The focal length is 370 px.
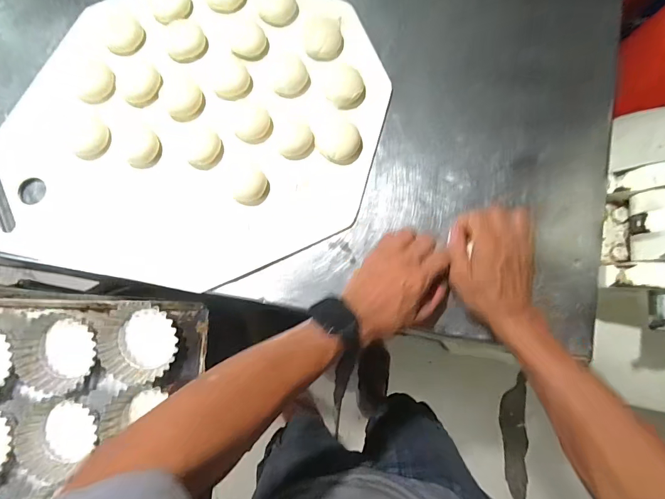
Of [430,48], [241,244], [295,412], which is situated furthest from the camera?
[295,412]

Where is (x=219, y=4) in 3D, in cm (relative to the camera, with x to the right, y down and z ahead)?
(-14.3, -31.1, 47.2)

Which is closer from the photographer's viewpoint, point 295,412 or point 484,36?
point 484,36

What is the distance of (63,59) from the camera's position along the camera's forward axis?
46.1cm

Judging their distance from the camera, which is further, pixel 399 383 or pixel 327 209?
pixel 399 383

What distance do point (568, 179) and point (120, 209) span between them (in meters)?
0.544

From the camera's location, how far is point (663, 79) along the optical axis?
2.331 ft

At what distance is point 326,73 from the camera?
0.463 metres

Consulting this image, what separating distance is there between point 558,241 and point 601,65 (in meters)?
0.241

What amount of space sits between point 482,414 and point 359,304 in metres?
1.019

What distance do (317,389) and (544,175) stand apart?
0.944 metres

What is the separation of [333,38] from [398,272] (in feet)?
0.996

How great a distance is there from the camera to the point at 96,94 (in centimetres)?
45.6

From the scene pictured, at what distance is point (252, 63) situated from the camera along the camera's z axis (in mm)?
466

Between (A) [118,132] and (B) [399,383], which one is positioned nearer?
(A) [118,132]

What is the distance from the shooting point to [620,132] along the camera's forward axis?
0.592 metres

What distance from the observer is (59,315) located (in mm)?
458

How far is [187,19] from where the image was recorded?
471 mm

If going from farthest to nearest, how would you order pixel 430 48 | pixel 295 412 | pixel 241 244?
pixel 295 412, pixel 430 48, pixel 241 244

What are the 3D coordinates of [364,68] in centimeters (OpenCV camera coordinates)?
(4.0, -22.7, 46.5)

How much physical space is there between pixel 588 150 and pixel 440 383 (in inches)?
35.89

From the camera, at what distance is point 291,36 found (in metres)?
0.466

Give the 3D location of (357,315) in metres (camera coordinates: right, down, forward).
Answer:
(0.026, 0.068, 0.383)
